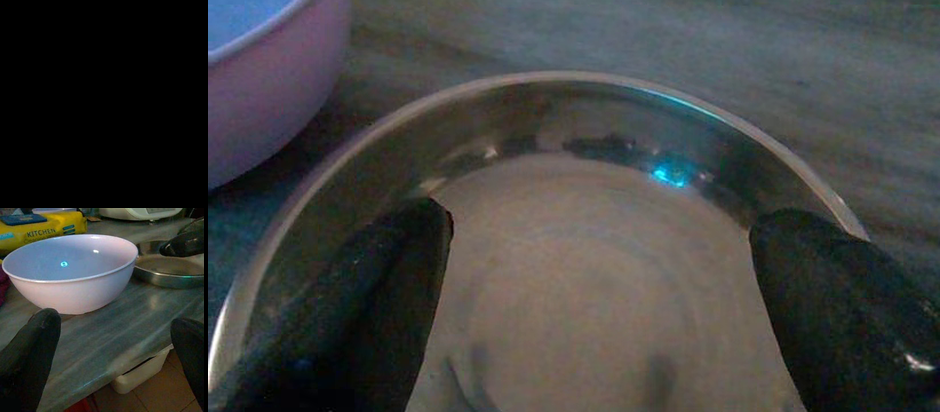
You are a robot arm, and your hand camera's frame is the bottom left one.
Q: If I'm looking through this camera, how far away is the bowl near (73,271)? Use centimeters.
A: I'd estimate 23.9 cm.
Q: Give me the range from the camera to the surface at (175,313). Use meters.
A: I'd say 0.197 m.
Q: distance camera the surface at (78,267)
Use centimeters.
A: Roughly 24.2 cm.
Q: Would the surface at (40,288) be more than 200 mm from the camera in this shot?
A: no
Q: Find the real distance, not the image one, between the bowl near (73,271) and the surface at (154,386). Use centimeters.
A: Looks like 81.8 cm.
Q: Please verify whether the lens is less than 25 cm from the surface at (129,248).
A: yes
